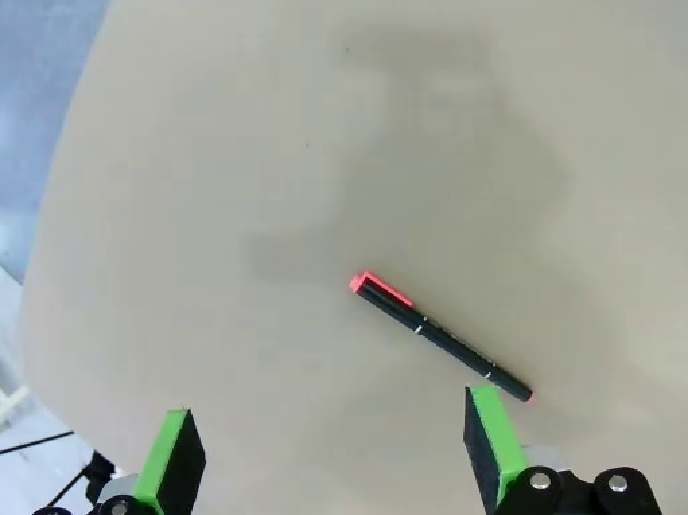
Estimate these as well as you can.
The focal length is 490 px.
Of point (x=475, y=300) and point (x=249, y=373), the one with the larger depth is point (x=249, y=373).
The segment joining point (x=249, y=373) and point (x=586, y=309) has a length of 23cm.
Looking at point (x=455, y=198) and point (x=203, y=264), the camera sits closer to point (x=455, y=198).
Of point (x=77, y=402) and point (x=201, y=90), the one farther from the camera is point (x=77, y=402).
The distance between the lens and the pen seen at (x=440, y=338) is 28cm.
The depth of point (x=586, y=309) is 27cm.
